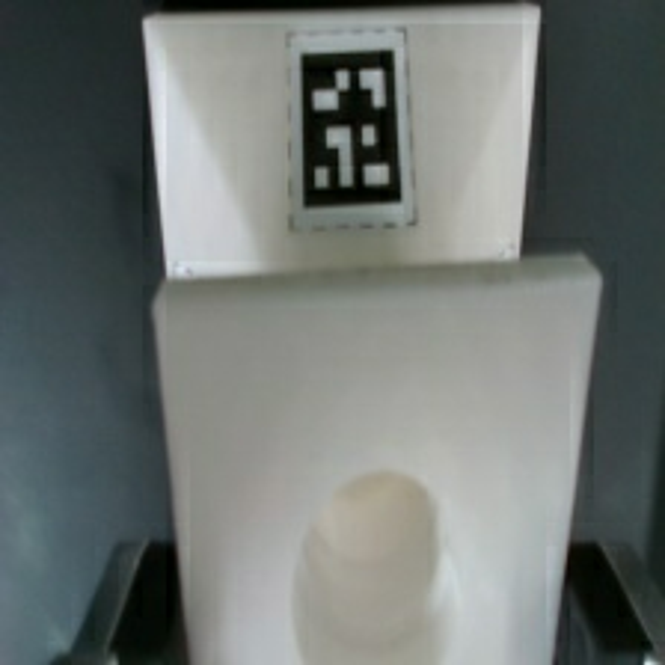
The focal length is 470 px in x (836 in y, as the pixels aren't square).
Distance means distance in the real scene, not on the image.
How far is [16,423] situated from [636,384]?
0.576ft

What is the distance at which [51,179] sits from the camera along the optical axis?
0.114 m

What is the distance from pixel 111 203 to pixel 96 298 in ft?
0.050

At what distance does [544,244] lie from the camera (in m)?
0.127

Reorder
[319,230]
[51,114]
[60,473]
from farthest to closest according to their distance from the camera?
[60,473] > [51,114] > [319,230]

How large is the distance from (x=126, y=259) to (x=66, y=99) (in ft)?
0.080

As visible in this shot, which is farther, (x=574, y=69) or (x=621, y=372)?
(x=621, y=372)

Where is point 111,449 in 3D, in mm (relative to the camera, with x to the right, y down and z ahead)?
(-63, 19, 131)

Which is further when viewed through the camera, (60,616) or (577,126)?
(60,616)

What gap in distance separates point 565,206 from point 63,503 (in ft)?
0.479

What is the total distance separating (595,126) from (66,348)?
0.141 meters

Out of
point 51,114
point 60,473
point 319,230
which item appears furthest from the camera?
point 60,473

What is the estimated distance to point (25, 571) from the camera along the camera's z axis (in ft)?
0.450

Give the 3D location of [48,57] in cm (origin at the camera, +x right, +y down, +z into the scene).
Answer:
(-6.6, -3.5, 10.8)

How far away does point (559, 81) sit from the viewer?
4.65 inches

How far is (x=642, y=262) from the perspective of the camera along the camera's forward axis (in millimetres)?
131

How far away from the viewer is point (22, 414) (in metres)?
0.126

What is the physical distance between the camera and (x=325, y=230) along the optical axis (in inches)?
3.37

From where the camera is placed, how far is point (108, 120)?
0.112 metres

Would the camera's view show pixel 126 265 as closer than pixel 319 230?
No

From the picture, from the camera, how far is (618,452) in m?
0.144

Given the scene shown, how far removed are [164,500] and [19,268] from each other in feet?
0.165

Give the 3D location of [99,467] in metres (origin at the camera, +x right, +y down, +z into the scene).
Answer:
(-0.067, 0.022, 0.132)
